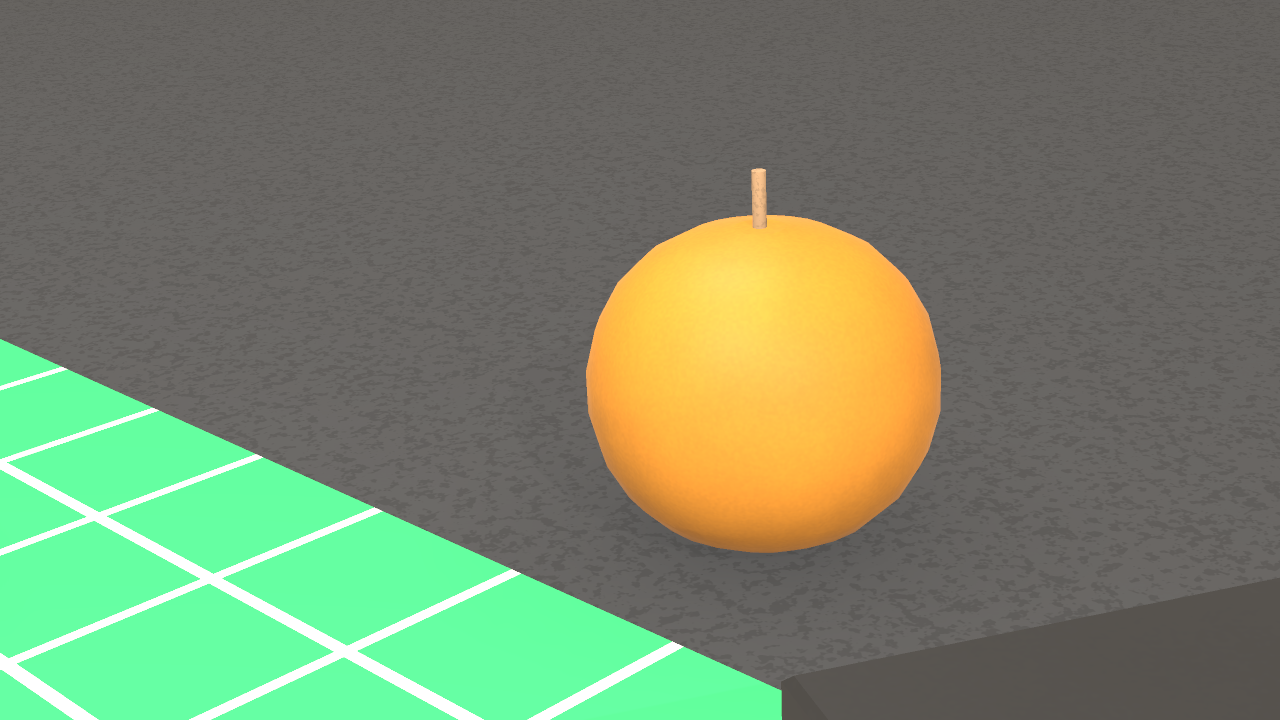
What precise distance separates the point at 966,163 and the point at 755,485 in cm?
29.3

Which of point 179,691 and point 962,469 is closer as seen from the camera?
point 179,691

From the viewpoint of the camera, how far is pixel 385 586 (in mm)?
337

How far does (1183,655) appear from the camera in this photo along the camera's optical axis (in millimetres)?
154

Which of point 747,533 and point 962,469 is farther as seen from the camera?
point 962,469

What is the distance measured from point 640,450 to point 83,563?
0.109 metres

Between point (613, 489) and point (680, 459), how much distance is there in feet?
0.185

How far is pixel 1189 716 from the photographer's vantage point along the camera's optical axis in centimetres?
14.5

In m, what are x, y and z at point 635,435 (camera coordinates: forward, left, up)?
(0.322, 0.001, -0.013)

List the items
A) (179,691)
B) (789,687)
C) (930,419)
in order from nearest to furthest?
(789,687)
(179,691)
(930,419)

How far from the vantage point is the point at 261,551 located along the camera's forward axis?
0.352 m

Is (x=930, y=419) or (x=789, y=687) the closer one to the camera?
(x=789, y=687)

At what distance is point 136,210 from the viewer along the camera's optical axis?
57.5 centimetres

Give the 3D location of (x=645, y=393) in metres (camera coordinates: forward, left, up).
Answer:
(0.319, -0.001, -0.006)

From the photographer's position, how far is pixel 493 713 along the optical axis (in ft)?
0.969

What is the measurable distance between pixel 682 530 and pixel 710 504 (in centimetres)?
1.4

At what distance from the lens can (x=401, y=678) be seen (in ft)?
1.005

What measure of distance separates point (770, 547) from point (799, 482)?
0.019 meters

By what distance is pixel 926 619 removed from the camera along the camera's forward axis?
31.8 cm

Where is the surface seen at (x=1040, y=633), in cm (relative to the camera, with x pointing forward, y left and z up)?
(15.8, -3.3, -2.3)

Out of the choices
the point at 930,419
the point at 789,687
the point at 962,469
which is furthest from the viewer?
the point at 962,469

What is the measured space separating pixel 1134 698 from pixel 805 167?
45.0cm

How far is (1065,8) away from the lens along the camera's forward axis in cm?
81.1
